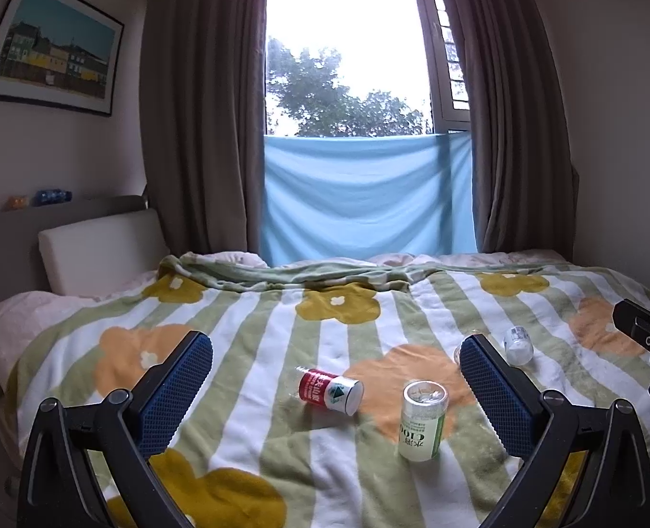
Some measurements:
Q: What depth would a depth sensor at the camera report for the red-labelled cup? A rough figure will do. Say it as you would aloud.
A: Seventeen inches
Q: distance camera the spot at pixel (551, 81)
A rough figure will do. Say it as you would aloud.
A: Forty-one inches
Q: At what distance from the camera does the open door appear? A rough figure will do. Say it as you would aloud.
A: Open door not found
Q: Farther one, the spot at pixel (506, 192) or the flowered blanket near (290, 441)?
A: The spot at pixel (506, 192)
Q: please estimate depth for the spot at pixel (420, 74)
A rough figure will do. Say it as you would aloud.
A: Forty-nine inches
